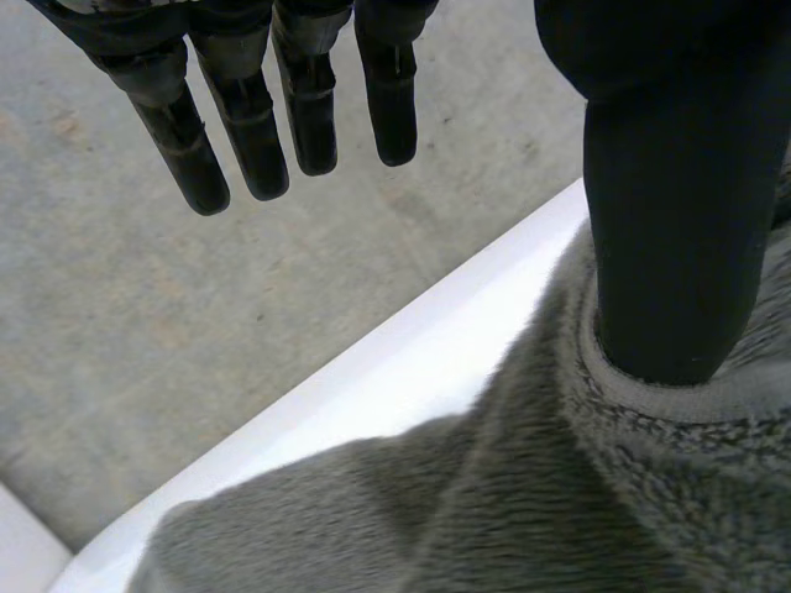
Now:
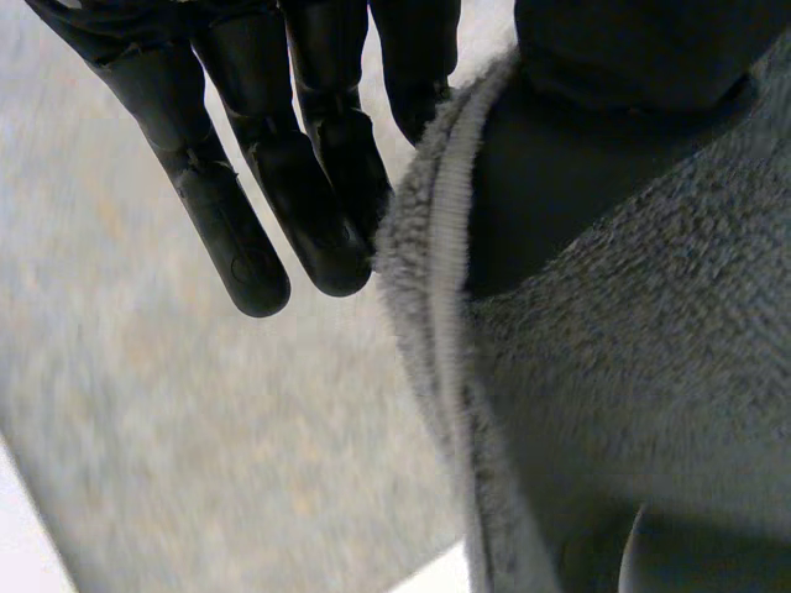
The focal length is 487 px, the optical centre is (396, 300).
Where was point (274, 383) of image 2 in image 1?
[121, 220]
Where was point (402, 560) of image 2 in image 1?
[274, 380]
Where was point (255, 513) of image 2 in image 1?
[122, 349]
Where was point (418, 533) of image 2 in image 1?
[288, 356]
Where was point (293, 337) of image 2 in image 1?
[134, 170]
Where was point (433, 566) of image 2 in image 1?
[304, 383]
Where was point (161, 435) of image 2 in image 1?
[4, 281]
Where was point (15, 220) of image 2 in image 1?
out of view
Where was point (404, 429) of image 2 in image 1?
[266, 260]
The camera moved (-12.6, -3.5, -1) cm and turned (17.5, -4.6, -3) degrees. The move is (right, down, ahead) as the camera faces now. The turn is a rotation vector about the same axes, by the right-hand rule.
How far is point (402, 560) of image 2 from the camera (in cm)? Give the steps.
Match in image 1: (274, 380)
Lens distortion: small
Without the rotation = (274, 380) rotated by (-17.5, 4.6, 3) degrees = (296, 537)
Shift in x = 296 - 402 = -106 px
Pixels from centre = 296 - 396 = -100 px
Depth = (focal length × move right - pixels from centre × move ahead) / shift = (487 × (-12.6) - (-100) × (-1)) / (-106) = (-6136.2 - 100) / (-106) = -6236.2 / (-106) = 58.8 cm
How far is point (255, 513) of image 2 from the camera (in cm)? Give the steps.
Match in image 1: (122, 349)
Lens distortion: small
Without the rotation = (122, 349) rotated by (-17.5, 4.6, 3) degrees = (147, 489)
Shift in x = 147 - 255 = -108 px
Pixels from centre = 147 - 396 = -249 px
Depth = (focal length × move right - pixels from centre × move ahead) / shift = (487 × (-12.6) - (-249) × (-1)) / (-108) = (-6136.2 - 249) / (-108) = -6385.2 / (-108) = 59.1 cm
